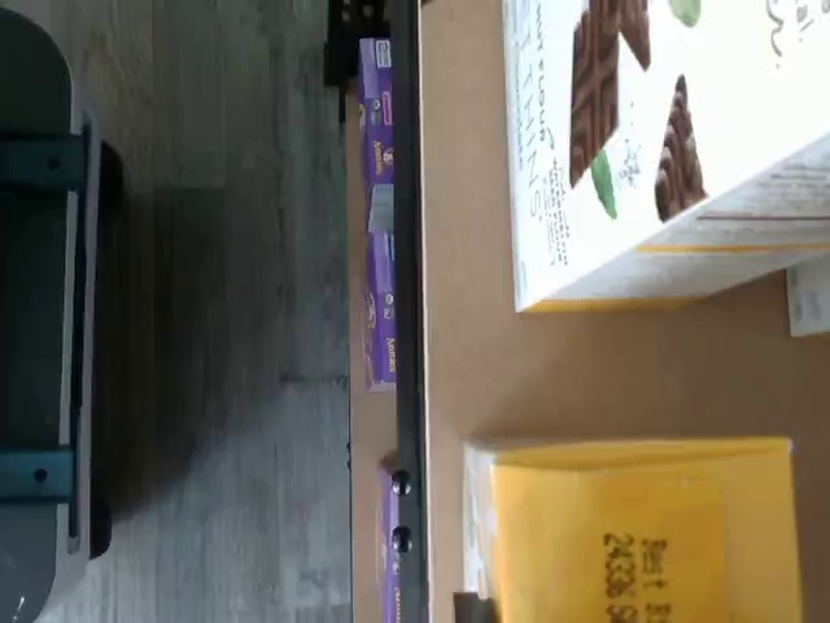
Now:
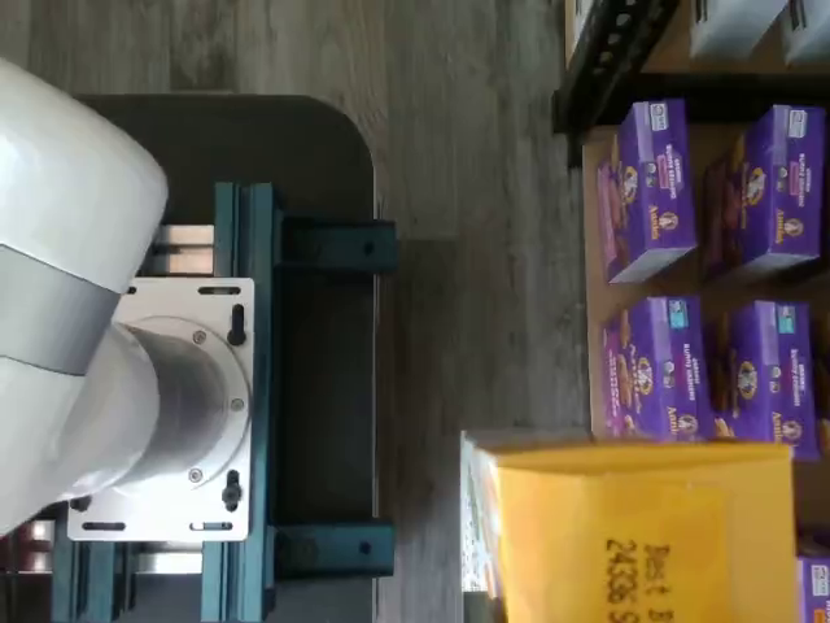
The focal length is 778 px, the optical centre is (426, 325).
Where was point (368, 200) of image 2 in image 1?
[66, 116]
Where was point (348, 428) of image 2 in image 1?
[34, 355]
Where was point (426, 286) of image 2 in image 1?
[190, 235]
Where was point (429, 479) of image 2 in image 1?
[190, 433]
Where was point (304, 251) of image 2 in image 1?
out of view
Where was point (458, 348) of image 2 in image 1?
[224, 299]
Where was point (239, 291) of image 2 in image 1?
out of view
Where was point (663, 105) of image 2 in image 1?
[388, 43]
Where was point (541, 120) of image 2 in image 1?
[313, 71]
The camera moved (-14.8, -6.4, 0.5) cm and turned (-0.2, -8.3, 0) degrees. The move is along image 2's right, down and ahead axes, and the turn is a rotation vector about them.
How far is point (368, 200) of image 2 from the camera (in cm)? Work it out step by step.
Same point in image 1: (66, 116)
Lens distortion: small
Without the rotation = (66, 116) rotated by (0.2, 8.3, 0) degrees = (195, 124)
Shift in x = 195 - 368 = -173 px
Pixels from centre = 195 - 426 = -231 px
Depth = (focal length * move right - pixels from centre * move ahead) / shift = (778 * (-14.8) - (-231) * 0.5) / (-173) = (-11514.4 - (-115.5)) / (-173) = -11398.9 / (-173) = 65.9 cm
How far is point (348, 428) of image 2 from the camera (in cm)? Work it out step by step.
Same point in image 1: (34, 355)
Lens distortion: small
Without the rotation = (34, 355) rotated by (0.2, 8.3, 0) degrees = (167, 351)
Shift in x = 167 - 348 = -181 px
Pixels from centre = 167 - 426 = -259 px
Depth = (focal length * move right - pixels from centre * move ahead) / shift = (778 * (-14.8) - (-259) * 0.5) / (-181) = (-11514.4 - (-129.5)) / (-181) = -11384.9 / (-181) = 62.9 cm
